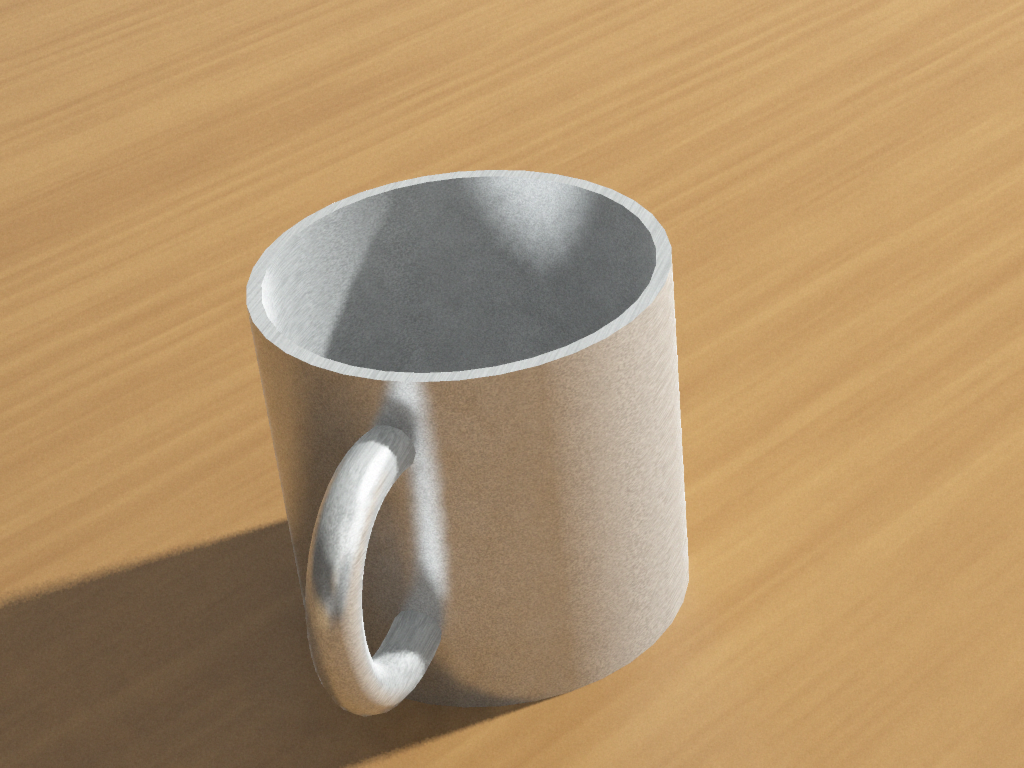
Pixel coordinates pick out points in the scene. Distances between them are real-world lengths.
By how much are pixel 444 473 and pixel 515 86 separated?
1.002ft

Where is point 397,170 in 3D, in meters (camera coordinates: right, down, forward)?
(-0.035, -0.065, 0.598)

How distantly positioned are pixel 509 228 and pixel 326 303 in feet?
0.140

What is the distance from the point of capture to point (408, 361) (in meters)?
0.436

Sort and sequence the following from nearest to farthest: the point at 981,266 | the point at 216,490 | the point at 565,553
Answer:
the point at 565,553 → the point at 216,490 → the point at 981,266

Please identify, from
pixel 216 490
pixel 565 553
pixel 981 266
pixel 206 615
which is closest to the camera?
pixel 565 553

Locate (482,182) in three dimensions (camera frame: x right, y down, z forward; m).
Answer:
(-0.006, -0.043, 0.416)

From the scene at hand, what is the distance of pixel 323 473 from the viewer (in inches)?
14.64

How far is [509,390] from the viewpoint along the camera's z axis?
351mm

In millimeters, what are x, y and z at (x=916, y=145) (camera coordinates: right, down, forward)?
(120, -71, 580)

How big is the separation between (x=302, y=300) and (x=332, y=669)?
9.5cm

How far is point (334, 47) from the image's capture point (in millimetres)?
685

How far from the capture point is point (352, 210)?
411 mm

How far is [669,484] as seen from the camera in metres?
0.391

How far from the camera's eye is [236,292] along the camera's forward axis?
1.779 feet

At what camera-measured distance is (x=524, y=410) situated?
13.93 inches

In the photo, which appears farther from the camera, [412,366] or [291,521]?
[412,366]

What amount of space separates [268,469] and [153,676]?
0.075 m

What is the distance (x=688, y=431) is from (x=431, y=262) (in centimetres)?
8.0

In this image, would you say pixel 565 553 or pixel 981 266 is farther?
pixel 981 266

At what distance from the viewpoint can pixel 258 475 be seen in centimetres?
46.6
